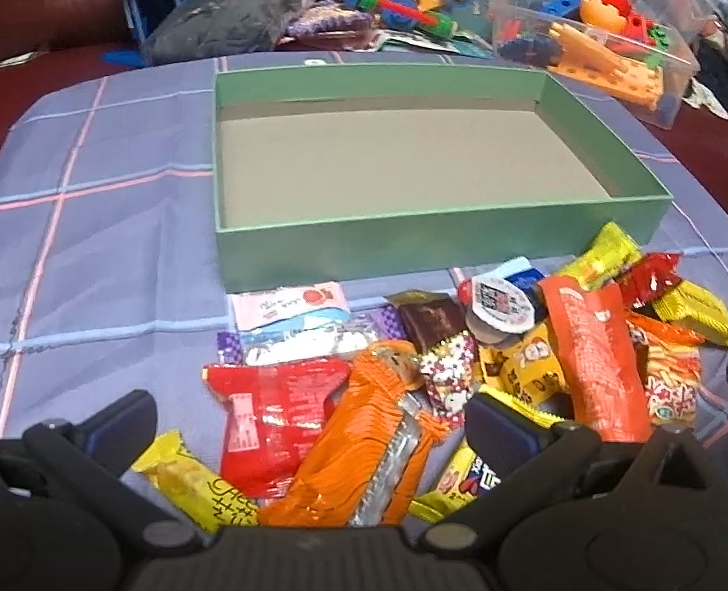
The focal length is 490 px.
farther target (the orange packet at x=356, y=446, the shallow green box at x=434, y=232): The shallow green box
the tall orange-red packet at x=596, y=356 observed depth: 248 millimeters
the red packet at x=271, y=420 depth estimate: 234 millimeters
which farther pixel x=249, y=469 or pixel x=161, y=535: Pixel x=249, y=469
